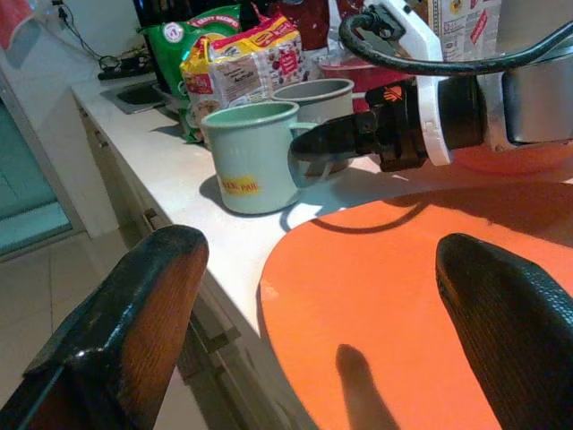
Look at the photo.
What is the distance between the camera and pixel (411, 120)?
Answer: 226 mm.
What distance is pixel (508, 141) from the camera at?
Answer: 207 mm.
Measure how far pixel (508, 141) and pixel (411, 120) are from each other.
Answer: 56 mm.
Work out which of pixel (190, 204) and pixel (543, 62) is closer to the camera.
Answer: Pixel (543, 62).
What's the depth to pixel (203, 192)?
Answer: 380 mm.
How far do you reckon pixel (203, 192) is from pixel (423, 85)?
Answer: 243 mm.
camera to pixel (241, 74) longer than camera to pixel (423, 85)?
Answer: Yes.
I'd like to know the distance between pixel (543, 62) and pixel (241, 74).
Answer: 311 mm.
